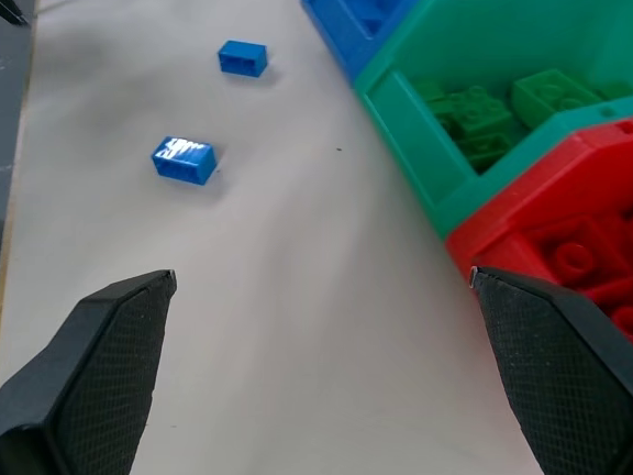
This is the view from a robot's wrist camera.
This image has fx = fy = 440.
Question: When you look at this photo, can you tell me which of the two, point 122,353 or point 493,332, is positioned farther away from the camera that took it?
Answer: point 493,332

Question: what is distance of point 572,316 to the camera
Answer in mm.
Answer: 72

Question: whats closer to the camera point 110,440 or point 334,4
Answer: point 110,440

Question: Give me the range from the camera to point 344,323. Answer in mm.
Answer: 206

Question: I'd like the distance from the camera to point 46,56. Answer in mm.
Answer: 335

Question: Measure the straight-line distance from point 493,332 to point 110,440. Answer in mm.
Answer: 78

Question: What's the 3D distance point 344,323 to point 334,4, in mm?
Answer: 219

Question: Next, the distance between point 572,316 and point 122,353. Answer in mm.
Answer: 75

